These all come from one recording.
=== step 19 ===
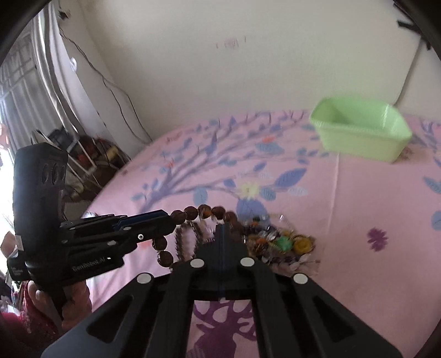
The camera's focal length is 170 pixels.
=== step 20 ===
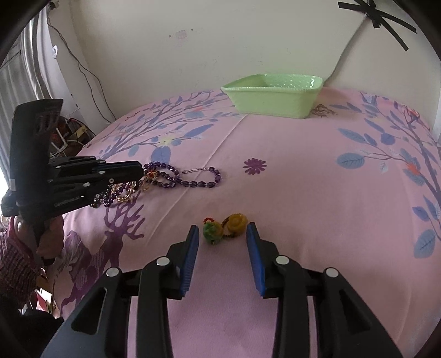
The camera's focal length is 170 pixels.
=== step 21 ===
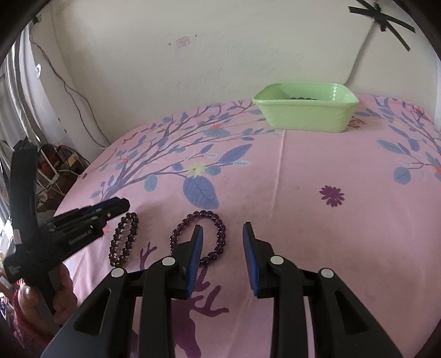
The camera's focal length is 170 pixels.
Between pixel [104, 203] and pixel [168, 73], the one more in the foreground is pixel [104, 203].
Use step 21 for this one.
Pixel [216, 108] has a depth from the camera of 415 millimeters.
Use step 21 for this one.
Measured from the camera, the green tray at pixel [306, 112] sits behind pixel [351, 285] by 123 millimeters.
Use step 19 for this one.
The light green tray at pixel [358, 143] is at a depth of 171 millimeters.
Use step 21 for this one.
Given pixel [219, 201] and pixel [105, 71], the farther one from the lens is pixel [105, 71].
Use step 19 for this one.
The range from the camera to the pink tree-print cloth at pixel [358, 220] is 133 millimeters.
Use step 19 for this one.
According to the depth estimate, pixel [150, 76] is 461 millimeters from the camera.
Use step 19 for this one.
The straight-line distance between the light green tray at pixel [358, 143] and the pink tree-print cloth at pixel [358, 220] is 112 millimeters.
